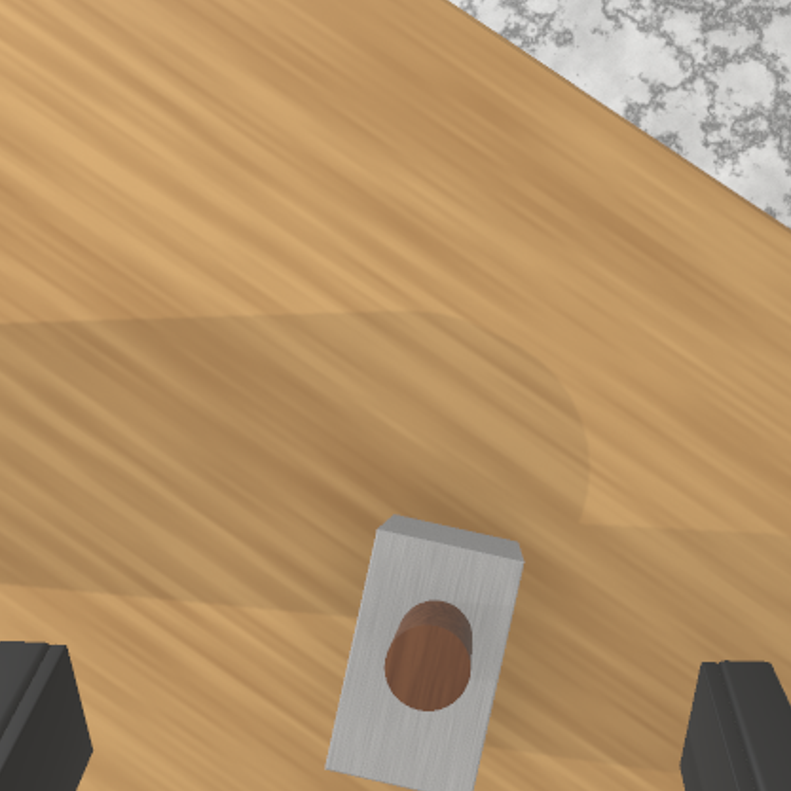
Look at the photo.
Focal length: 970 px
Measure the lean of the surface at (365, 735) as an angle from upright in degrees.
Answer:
90°
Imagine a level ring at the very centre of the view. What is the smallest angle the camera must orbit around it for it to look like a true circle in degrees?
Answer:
6°
